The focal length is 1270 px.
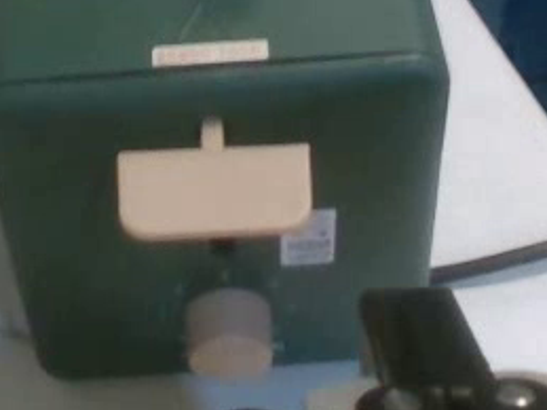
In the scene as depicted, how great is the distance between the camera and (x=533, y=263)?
18.77 inches

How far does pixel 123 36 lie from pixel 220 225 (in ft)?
0.190

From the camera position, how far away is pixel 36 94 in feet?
1.056

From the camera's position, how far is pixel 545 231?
1.594 ft

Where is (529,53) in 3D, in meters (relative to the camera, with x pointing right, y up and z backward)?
(0.206, 0.123, -1.049)

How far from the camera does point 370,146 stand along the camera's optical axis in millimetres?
347

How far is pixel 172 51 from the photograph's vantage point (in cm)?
32.8

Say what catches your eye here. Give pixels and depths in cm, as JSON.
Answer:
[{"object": "toaster", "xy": [214, 28], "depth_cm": 33.3}]

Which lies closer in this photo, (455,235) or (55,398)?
(55,398)

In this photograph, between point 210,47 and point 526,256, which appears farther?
point 526,256

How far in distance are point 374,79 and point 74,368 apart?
0.166 meters

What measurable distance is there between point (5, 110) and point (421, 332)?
0.602 feet

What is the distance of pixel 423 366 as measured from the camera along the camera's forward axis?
0.512ft

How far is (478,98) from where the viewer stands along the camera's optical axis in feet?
1.720

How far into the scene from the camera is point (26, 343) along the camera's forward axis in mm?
455

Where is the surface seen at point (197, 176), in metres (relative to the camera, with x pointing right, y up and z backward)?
(-0.019, 0.007, -0.322)

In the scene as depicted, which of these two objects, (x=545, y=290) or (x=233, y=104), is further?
(x=545, y=290)

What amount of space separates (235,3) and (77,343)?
140 millimetres
